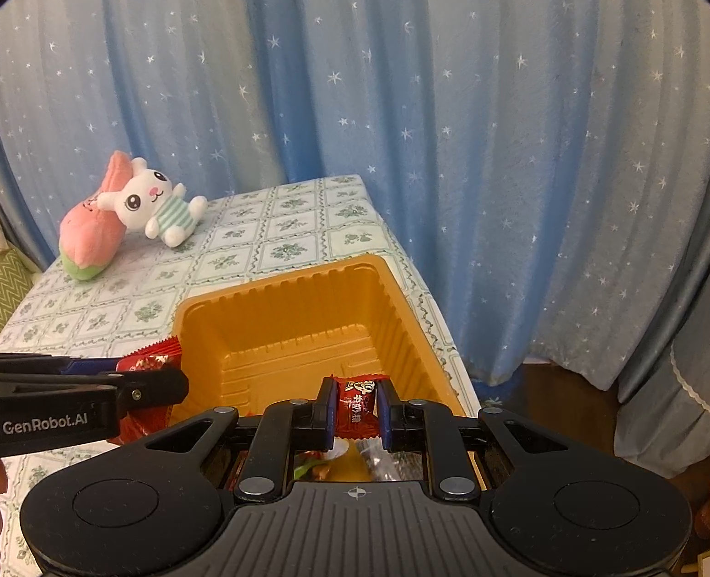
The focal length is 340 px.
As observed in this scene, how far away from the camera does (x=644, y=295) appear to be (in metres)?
0.752

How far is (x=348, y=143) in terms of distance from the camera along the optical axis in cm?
71.5

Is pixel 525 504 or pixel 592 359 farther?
pixel 592 359

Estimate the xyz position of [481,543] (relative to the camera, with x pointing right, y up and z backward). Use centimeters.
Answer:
(1.9, -3.9, -3.9)

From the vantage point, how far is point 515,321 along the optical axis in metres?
0.892

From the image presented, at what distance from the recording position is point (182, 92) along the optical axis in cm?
65.4

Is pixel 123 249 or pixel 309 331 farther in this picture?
pixel 123 249

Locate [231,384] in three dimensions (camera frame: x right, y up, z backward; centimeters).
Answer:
(-12.3, -9.4, -31.6)

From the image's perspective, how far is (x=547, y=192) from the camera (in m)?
0.652

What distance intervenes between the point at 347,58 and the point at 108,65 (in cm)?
68.4

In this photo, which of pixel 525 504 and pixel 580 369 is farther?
pixel 580 369

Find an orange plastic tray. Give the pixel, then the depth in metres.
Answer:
(284, 327), 0.349 metres

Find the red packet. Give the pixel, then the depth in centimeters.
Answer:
[149, 359], 15.7 centimeters

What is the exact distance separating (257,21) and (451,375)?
73.4 cm

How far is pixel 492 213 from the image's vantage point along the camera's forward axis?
754mm

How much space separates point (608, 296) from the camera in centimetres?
85.8

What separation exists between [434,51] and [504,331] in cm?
76.7

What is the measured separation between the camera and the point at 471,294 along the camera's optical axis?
0.928 m

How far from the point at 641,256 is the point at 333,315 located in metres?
0.923

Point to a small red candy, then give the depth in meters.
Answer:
(357, 407), 0.125 meters
